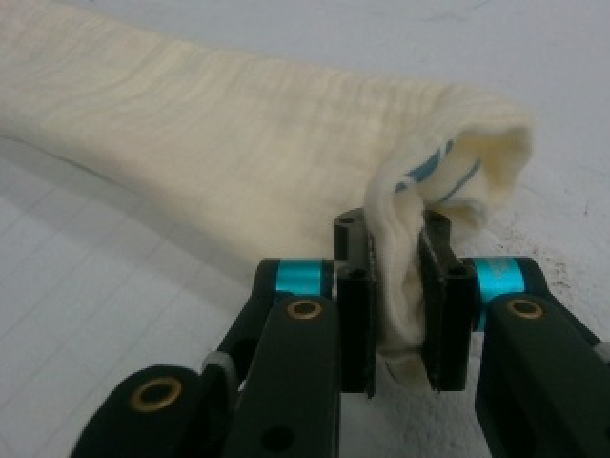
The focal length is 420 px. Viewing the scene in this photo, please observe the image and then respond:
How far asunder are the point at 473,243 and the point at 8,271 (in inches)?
5.90

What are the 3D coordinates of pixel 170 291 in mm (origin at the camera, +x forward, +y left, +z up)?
(129, 40, -19)

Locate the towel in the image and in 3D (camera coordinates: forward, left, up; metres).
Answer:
(225,134), at (0.137, 0.025, 0.031)

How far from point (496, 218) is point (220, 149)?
85 mm

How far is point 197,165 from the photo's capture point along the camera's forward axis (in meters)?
0.129

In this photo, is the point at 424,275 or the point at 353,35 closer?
the point at 424,275

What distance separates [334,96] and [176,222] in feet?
0.216

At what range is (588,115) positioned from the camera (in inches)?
5.04

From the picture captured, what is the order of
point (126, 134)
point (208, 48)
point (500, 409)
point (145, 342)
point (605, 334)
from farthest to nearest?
1. point (208, 48)
2. point (126, 134)
3. point (145, 342)
4. point (605, 334)
5. point (500, 409)

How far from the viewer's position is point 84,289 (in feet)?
0.449

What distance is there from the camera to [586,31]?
0.489ft

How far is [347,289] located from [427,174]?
0.039 meters

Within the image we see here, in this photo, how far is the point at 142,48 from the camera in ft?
0.571

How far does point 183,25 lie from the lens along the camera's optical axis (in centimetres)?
21.5

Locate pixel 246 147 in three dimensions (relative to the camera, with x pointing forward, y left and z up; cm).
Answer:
(13.2, 1.8, 2.5)

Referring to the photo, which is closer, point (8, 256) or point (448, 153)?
point (448, 153)

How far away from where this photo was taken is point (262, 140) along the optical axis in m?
0.133

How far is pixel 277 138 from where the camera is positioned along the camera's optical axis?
13.2cm
